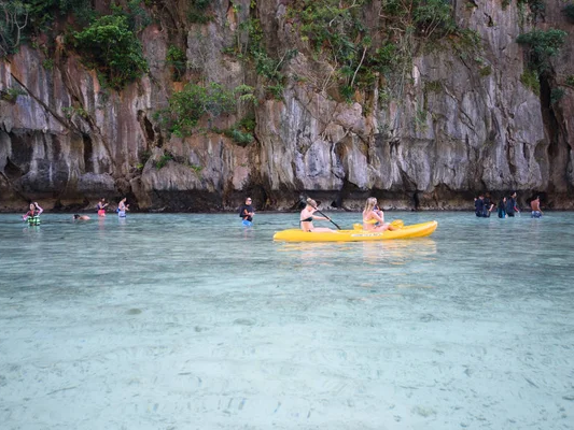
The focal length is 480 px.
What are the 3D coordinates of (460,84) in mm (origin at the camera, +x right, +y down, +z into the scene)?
(10549, -7961, 28893)

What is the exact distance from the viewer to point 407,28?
2772 cm

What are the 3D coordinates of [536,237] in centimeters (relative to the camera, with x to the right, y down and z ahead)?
(601, 53, 1141)

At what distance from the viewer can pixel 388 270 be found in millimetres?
6387

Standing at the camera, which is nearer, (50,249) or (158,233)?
(50,249)

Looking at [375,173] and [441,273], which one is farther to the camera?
[375,173]

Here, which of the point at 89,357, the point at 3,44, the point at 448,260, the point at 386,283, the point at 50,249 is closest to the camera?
the point at 89,357

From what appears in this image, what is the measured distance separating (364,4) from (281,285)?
27.2 metres

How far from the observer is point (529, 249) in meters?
8.72

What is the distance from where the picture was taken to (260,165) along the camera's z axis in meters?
27.7

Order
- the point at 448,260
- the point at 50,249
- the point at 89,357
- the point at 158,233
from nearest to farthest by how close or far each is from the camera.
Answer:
the point at 89,357, the point at 448,260, the point at 50,249, the point at 158,233

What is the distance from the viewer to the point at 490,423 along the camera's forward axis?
2.23 m

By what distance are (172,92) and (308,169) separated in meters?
9.18

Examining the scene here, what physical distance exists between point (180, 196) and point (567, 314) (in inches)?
989

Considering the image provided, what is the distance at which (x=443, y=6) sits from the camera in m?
27.7

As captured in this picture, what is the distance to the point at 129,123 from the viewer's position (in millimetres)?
27490

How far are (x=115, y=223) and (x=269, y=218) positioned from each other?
6.26 meters

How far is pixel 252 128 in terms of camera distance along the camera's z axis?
28.0 meters

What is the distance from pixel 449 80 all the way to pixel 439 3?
4381 mm

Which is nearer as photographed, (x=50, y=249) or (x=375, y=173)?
(x=50, y=249)

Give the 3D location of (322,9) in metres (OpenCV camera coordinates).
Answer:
(1.99, -11.54, 26.61)

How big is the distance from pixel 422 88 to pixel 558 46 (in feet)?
29.5

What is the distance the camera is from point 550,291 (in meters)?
4.98
